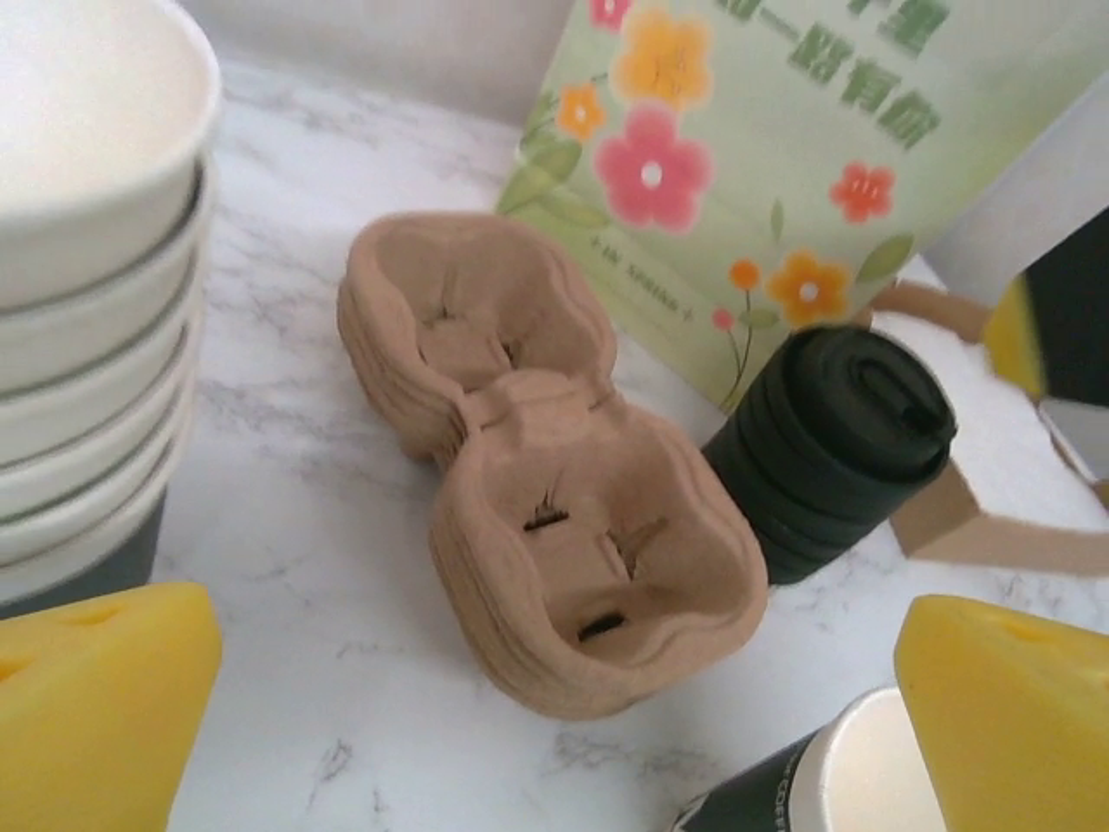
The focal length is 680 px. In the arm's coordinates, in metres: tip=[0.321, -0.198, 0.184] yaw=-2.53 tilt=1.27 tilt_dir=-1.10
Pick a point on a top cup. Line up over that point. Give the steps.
Top cup: pixel (110, 103)
Where the gripper would land: below the picture
Gap right in the picture ≈ -0.092 m
Gap up in the picture ≈ 0.084 m
Picture right, in the arm's axes = (cos(yaw), sin(yaw)) = (cos(-2.53), sin(-2.53)) = (-0.819, -0.574)
Picture up, in the arm's axes = (-sin(yaw), cos(yaw)) = (0.574, -0.819)
Move = gap right × picture right + gap up × picture up = -0.092 × (-0.819, -0.574) + 0.084 × (0.574, -0.819) = (0.124, -0.016) m
Goal = tip + move = (0.321, -0.198) + (0.124, -0.016) = (0.445, -0.214) m
Length of the move = √(0.124² + (-0.016)²) = 0.125 m
Lined up before the move (within 0.02 m)? 0.125 ≥ 0.02, so no
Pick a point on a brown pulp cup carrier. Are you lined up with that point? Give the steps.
Brown pulp cup carrier: pixel (598, 559)
Where the gripper would land: below the picture
Gap right in the picture ≈ 0.075 m
Gap up in the picture ≈ 0.096 m
Picture right, in the arm's axes = (cos(yaw), sin(yaw)) = (cos(-2.53), sin(-2.53)) = (-0.819, -0.574)
Picture up, in the arm's axes = (-sin(yaw), cos(yaw)) = (0.574, -0.819)
Move = gap right × picture right + gap up × picture up = 0.075 × (-0.819, -0.574) + 0.096 × (0.574, -0.819) = (-0.006, -0.122) m
Goal = tip + move = (0.321, -0.198) + (-0.006, -0.122) = (0.315, -0.320) m
Length of the move = √((-0.006)² + (-0.122)²) = 0.122 m
Lined up (within 0.02 m)? 0.122 ≥ 0.02, so no
